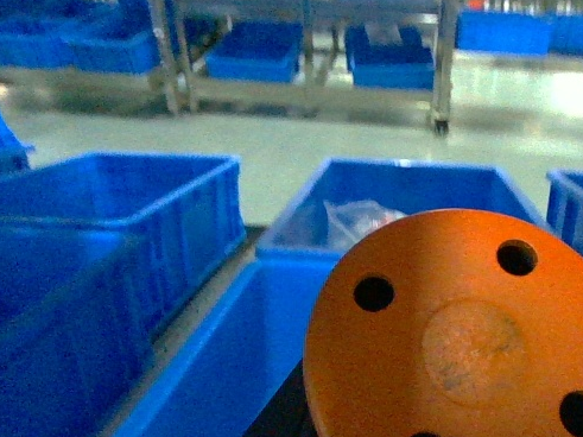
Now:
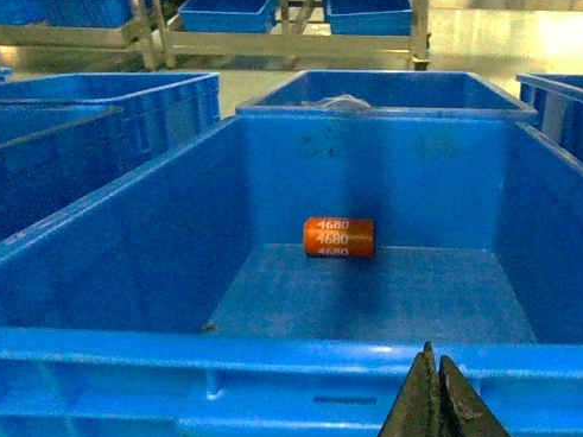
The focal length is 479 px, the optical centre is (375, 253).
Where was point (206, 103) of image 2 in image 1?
[225, 192]
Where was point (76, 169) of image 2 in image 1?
[83, 323]
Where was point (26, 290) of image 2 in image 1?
out of view
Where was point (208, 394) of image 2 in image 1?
out of view
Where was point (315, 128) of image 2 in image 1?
hidden
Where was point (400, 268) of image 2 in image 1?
hidden
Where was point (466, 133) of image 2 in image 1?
hidden
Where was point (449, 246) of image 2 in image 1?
hidden
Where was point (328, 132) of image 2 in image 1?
hidden
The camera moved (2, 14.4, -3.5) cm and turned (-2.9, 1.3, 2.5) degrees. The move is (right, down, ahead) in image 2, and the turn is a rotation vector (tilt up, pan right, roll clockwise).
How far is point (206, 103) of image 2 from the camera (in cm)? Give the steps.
Same point in image 1: (225, 192)
Lens distortion: small
With the camera's turn undone = (225, 192) rotated by (2.9, -1.3, -2.5) degrees = (209, 174)
Disparity in y = 174 − 103 = 71 px
Pixels from centre = 174 − 253 = -79 px
Depth = (focal length × move down − pixels from centre × move ahead) ÷ disparity = (479 × 14.4 − (-79) × (-3.5)) ÷ 71 = (6897.6 − 276.5) ÷ 71 = 6621.1 ÷ 71 = 93.3 cm
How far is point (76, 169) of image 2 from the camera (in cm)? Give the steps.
Same point in image 1: (83, 323)
Lens distortion: small
With the camera's turn undone = (83, 323) rotated by (2.9, -1.3, -2.5) degrees = (73, 312)
Disparity in y = 312 − 169 = 143 px
Pixels from centre = 312 − 253 = 59 px
Depth = (focal length × move down − pixels from centre × move ahead) ÷ disparity = (479 × 14.4 − 59 × (-3.5)) ÷ 143 = (6897.6 − (-206.5)) ÷ 143 = 7104.1 ÷ 143 = 49.7 cm
